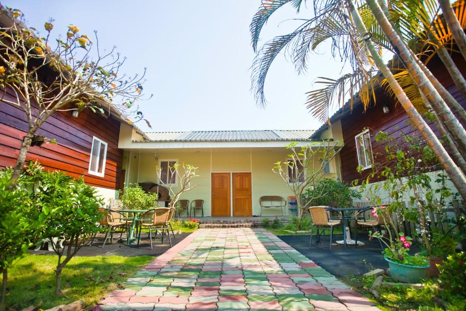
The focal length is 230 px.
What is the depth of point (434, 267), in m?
2.404
